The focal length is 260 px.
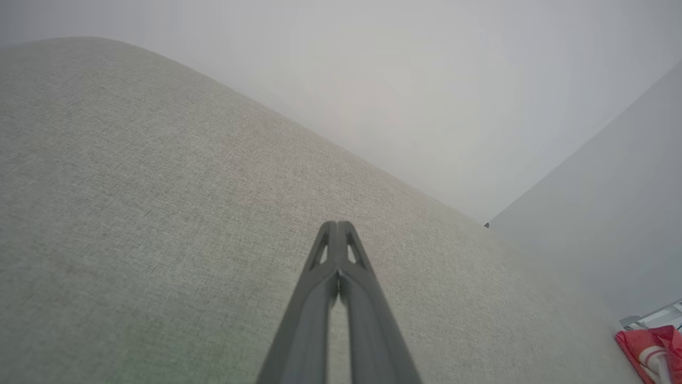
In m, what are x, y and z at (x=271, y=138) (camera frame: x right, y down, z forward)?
(-0.085, -0.066, 0.325)

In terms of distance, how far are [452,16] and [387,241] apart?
0.451 meters

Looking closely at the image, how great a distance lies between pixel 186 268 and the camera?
17.0 cm

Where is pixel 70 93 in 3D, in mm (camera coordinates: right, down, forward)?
(-247, -90, 230)

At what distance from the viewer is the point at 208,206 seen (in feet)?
0.689

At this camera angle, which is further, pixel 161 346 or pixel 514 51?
pixel 514 51

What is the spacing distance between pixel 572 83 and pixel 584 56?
0.170 ft

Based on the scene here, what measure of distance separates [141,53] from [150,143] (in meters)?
0.223

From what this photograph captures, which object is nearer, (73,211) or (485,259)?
(73,211)

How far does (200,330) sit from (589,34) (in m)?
0.722

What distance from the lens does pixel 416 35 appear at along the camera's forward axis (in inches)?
19.52

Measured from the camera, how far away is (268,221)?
0.743ft

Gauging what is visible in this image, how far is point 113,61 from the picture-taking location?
0.991 feet

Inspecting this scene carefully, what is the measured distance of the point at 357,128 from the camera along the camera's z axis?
60.2 cm

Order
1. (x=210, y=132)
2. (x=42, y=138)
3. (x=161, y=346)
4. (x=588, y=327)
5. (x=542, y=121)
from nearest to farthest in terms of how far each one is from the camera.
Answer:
(x=161, y=346) → (x=42, y=138) → (x=210, y=132) → (x=588, y=327) → (x=542, y=121)

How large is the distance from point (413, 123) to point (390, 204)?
32.9 centimetres

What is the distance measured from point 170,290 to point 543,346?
36.7 centimetres

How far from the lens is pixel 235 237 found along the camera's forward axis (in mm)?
201

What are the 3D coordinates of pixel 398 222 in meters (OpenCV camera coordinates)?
(0.068, 0.035, 0.316)

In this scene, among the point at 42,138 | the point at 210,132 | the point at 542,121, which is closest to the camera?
the point at 42,138

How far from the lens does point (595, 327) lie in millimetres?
401

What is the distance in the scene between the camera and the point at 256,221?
221 mm

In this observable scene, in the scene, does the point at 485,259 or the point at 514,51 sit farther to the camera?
the point at 514,51
